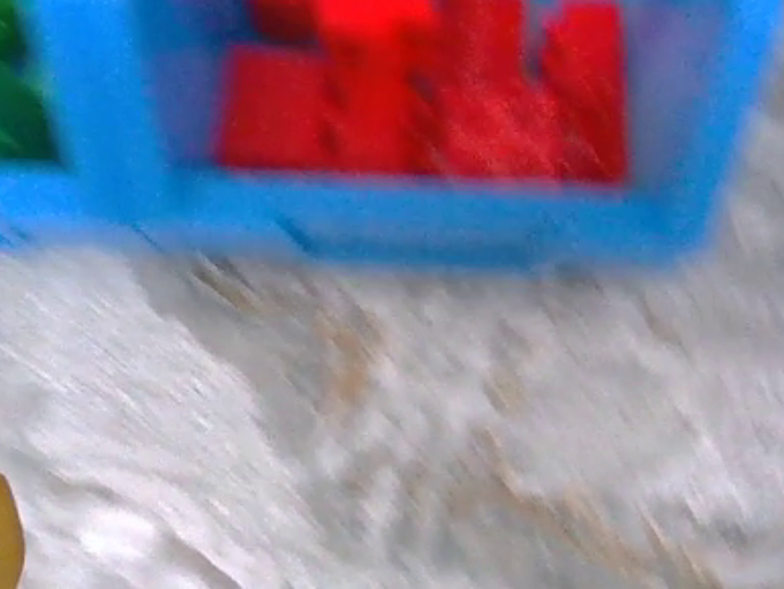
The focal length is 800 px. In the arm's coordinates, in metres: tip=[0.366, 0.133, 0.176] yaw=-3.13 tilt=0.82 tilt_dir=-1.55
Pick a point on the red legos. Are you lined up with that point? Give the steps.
Red legos: pixel (421, 66)
Where the gripper would land if lowered straight down: (421, 519)
Gap right in the picture ≈ 0.004 m
Gap up in the picture ≈ 0.133 m
Picture right, in the arm's axes = (cos(yaw), sin(yaw)) = (cos(-3.13), sin(-3.13)) = (-1.000, -0.012)
Picture up, in the arm's axes = (-sin(yaw), cos(yaw)) = (0.012, -1.000)
Move = gap right × picture right + gap up × picture up = 0.004 × (-1.000, -0.012) + 0.133 × (0.012, -1.000) = (-0.002, -0.133) m
Goal = tip + move = (0.366, 0.133) + (-0.002, -0.133) = (0.364, 0.000) m
Distance to move = √((-0.002)² + (-0.133)²) = 0.133 m
Lined up (within 0.02 m)? 0.133 ≥ 0.02, so no
